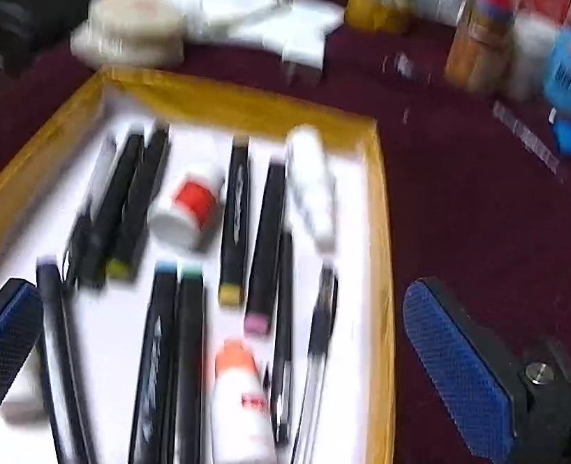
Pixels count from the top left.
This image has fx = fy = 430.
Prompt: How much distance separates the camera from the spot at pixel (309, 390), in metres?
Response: 0.212 m

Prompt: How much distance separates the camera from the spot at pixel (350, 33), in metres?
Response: 0.555 m

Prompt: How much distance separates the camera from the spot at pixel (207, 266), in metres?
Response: 0.251 m

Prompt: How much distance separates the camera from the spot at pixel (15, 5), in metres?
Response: 0.942 m

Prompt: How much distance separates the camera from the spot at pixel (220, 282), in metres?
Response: 0.234 m

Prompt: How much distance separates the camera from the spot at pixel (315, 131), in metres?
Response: 0.328 m

